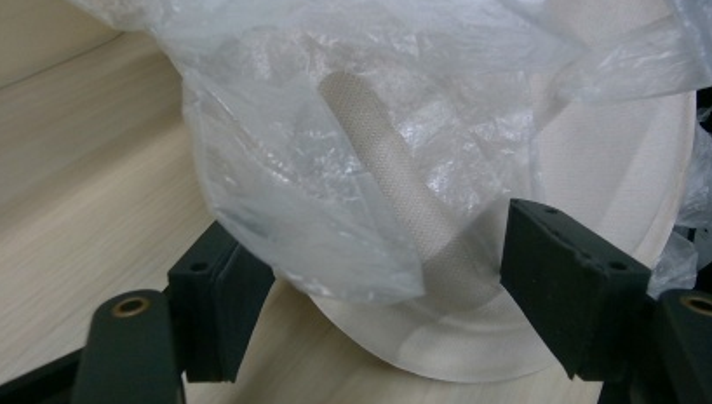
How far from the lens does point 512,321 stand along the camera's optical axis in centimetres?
12.1

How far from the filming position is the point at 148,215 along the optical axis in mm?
132

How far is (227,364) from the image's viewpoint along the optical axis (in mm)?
73

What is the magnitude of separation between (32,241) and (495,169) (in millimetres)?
148

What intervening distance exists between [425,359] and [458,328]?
0.01m

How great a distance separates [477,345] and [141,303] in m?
0.10

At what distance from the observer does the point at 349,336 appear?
12.3 cm

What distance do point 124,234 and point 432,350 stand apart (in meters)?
0.11

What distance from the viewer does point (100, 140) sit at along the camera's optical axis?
140 millimetres

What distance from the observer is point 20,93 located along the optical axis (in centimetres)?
14.0

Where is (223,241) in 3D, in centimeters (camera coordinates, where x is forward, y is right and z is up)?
(8.1, -2.8, -0.8)

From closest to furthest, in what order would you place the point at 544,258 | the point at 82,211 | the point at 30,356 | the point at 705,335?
1. the point at 705,335
2. the point at 544,258
3. the point at 30,356
4. the point at 82,211

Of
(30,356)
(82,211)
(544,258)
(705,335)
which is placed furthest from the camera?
(82,211)

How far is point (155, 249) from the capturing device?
0.416 ft

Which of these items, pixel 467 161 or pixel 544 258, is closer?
pixel 544 258

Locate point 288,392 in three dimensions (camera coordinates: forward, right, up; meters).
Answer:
(0.116, -0.021, -0.059)

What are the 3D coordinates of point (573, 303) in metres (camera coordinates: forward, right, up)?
(0.075, 0.043, -0.020)

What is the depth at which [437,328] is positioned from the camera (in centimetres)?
11.4

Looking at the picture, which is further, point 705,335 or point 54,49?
point 54,49

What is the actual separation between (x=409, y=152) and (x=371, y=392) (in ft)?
0.25

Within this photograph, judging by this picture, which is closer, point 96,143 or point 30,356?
point 30,356

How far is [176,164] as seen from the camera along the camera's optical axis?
0.469 ft

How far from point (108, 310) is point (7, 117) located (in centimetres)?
12.0
